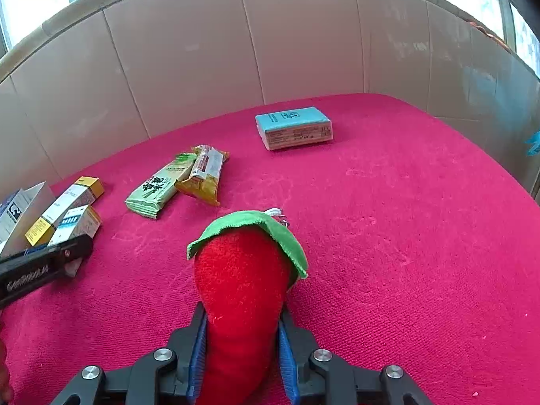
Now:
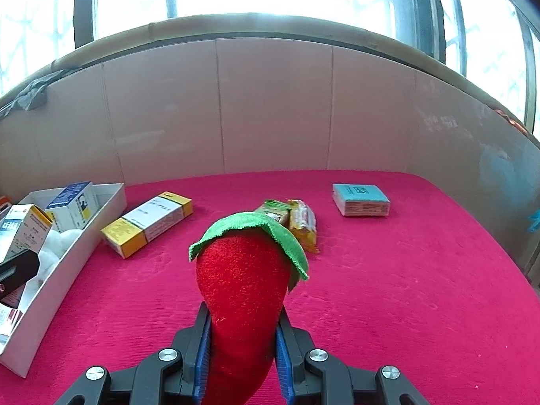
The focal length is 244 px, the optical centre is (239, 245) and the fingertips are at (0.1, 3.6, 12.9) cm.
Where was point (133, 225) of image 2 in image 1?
[45, 222]
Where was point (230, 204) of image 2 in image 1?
[141, 170]
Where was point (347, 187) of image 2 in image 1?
[272, 115]
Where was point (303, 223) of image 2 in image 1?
[195, 171]
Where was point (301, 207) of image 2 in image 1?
[201, 153]
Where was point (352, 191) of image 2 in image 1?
[276, 118]
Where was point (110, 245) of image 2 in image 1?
[31, 246]
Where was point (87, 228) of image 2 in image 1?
[9, 238]
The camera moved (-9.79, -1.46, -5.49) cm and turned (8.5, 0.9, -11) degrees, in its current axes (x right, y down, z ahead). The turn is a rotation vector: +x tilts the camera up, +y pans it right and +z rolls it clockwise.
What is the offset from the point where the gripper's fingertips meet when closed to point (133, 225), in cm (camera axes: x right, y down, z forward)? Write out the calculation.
In image 1: (45, 222)
Lens distortion: too large to triangulate
Depth by eye ≈ 27.7 cm
Right of the camera ≈ -12.9 cm
Down from the camera ≈ -2.4 cm
Offset = (right, down, depth) - fingertips = (-12.9, -2.4, 27.7) - (0.1, 3.6, 12.9) = (-13.0, -6.0, 14.8) cm
Between the fingers? no
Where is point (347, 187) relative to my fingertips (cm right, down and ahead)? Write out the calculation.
In image 1: (272, 115)
Lens distortion: too large to triangulate
Depth by eye ≈ 31.5 cm
Right of the camera ≈ 15.4 cm
Down from the camera ≈ -8.3 cm
Offset = (right, down, depth) - fingertips = (15.4, -8.3, 31.5) - (0.1, 3.6, 12.9) = (15.3, -11.9, 18.6) cm
Between the fingers? no
